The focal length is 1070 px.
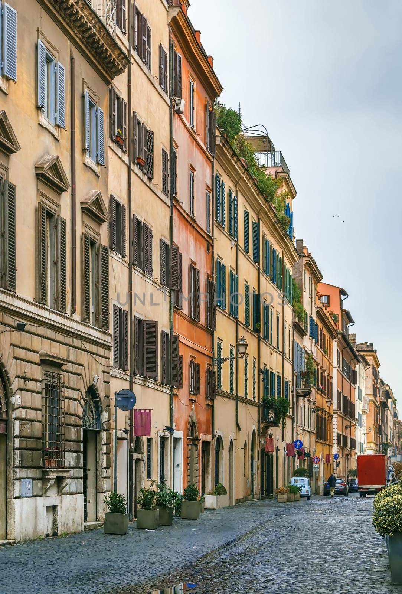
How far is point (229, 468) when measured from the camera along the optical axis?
156 feet

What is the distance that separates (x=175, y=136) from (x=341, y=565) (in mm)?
22807

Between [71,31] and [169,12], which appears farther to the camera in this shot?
[169,12]

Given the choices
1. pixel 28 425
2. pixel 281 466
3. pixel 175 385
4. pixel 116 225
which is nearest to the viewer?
pixel 28 425

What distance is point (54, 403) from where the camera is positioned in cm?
2347

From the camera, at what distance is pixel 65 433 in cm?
2409

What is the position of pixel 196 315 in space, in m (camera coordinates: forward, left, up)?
(41.31, 0.16, -0.69)

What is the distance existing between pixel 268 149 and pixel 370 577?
5698cm

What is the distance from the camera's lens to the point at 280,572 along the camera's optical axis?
17.1 metres

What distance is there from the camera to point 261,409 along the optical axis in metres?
56.7

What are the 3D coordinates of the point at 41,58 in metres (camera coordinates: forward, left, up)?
(22.69, 3.39, 5.04)

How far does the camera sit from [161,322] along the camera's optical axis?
35219 millimetres

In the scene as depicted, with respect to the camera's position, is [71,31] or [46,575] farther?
[71,31]

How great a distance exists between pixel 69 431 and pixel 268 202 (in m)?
34.9

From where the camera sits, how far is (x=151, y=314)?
33812 mm

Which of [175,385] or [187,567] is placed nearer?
[187,567]

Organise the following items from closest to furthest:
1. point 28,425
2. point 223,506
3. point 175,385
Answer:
1. point 28,425
2. point 175,385
3. point 223,506

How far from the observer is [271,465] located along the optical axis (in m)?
60.9

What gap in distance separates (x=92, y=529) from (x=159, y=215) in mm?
12789

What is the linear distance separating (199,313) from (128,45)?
517 inches

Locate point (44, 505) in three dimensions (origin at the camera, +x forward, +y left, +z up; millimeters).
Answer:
(22391, 3264, -4354)

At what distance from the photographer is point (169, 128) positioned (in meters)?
37.3

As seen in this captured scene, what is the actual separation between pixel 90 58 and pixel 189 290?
14.5 m
